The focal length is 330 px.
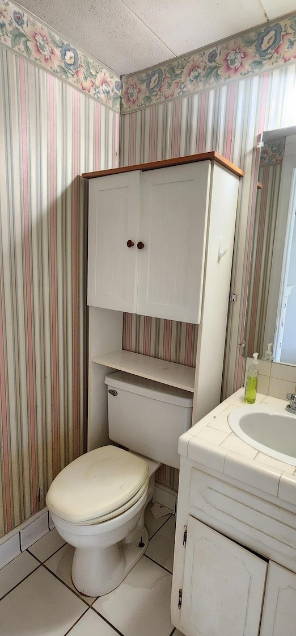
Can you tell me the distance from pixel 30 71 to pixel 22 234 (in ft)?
2.04

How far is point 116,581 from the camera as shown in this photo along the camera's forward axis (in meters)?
1.36

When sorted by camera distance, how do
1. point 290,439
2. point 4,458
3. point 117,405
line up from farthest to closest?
point 117,405 → point 4,458 → point 290,439

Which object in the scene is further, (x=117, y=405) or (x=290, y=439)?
(x=117, y=405)

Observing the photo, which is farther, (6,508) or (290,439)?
(6,508)

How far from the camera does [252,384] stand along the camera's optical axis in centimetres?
128

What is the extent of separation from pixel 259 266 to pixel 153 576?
1.40 metres

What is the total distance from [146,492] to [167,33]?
6.11 feet

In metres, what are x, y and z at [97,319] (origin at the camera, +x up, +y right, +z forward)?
(-0.01, -0.25, 1.70)

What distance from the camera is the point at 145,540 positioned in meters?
1.56

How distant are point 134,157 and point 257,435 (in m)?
1.44

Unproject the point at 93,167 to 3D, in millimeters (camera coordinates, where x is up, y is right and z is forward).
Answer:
(733, -265, 1664)

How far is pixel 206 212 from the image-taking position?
119cm

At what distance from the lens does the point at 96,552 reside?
1.31 meters

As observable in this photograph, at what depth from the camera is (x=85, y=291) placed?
67.5 inches

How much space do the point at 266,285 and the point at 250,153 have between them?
53 cm

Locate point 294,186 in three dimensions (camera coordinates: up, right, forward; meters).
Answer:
(0.49, 0.55, 1.25)

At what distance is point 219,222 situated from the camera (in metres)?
1.28

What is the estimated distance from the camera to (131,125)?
1719 millimetres

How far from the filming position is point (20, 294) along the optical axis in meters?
1.42

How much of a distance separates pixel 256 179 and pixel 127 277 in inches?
25.8

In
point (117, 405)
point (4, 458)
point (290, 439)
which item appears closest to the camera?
point (290, 439)
